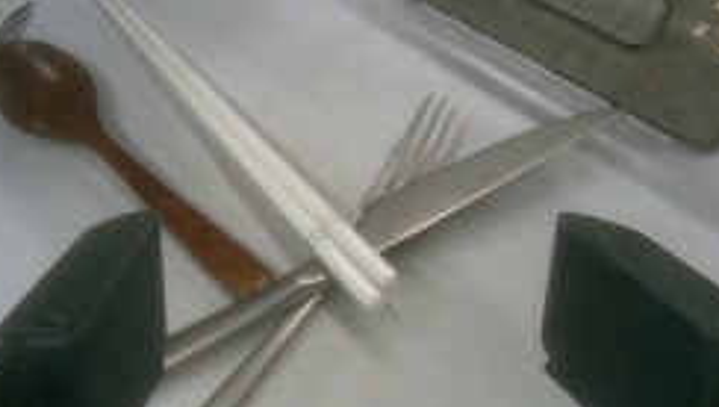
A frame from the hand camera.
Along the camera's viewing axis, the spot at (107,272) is 7.8 cm out.
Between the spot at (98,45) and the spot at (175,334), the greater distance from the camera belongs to the spot at (98,45).
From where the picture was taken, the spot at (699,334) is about 7.1 cm away.
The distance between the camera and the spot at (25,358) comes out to 6.3 cm.
